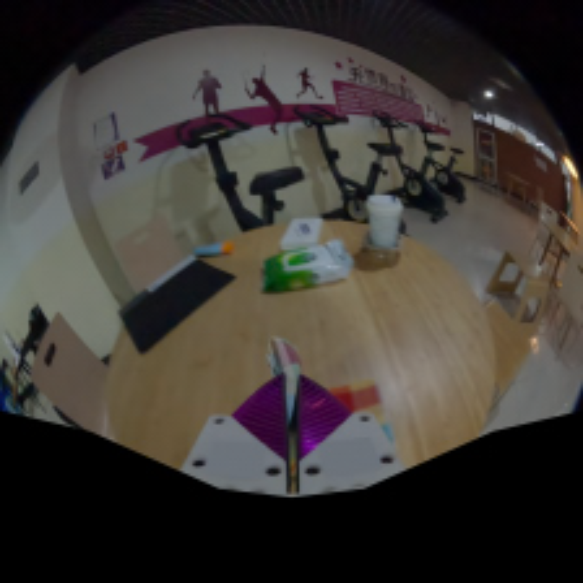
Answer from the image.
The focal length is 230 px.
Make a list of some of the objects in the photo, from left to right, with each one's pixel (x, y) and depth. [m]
1. wooden chair: [149, 253]; 1.202 m
2. black folder: [160, 308]; 0.537 m
3. black exercise bike: [212, 136]; 1.175 m
4. orange and blue marker: [219, 248]; 0.723 m
5. black exercise bike: [355, 193]; 1.924 m
6. white cup: [383, 212]; 0.482 m
7. black exercise bike: [417, 191]; 2.637 m
8. black exercise bike: [443, 178]; 3.138 m

